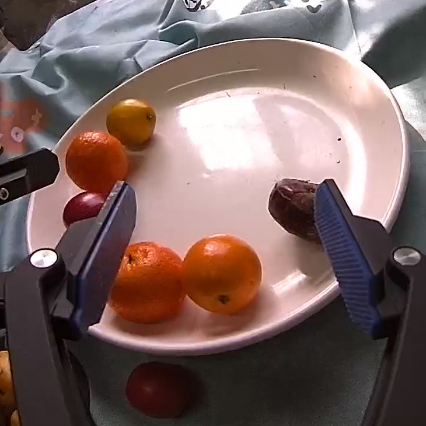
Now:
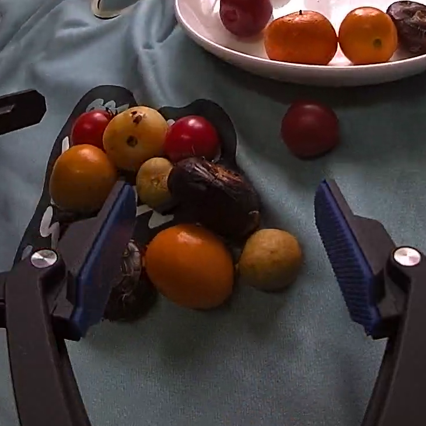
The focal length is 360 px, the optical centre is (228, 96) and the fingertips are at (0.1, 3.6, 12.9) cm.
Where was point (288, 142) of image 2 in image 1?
[134, 405]
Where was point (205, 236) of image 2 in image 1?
out of view
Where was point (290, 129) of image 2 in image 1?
[135, 395]
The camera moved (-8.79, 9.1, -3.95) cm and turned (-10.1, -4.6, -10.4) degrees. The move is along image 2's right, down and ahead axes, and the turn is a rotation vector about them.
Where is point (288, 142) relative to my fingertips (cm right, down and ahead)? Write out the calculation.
In image 1: (134, 405)
Lens distortion: too large to triangulate
Depth by eye ~ 18.5 cm
Right of the camera = (x - centre x) * depth / focal length = (288 - 228) * 18.5 / 360 = 3.1 cm
Down from the camera = (y - centre y) * depth / focal length = (142 - 96) * 18.5 / 360 = 2.4 cm
Offset = (right, down, depth) - fingertips = (3.1, 2.4, 18.5) - (0.1, 3.6, 12.9) = (3.0, -1.2, 5.6) cm
Between the fingers? no
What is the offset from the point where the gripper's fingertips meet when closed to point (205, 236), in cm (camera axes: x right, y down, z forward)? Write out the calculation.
In image 1: out of view, so can't triangulate
Depth by eye ~ 14.2 cm
Right of the camera ~ -1.0 cm
Down from the camera ~ 5.8 cm
Offset = (right, down, depth) - fingertips = (-1.0, 5.8, 14.2) - (0.1, 3.6, 12.9) = (-1.1, 2.2, 1.3) cm
Between the fingers? no
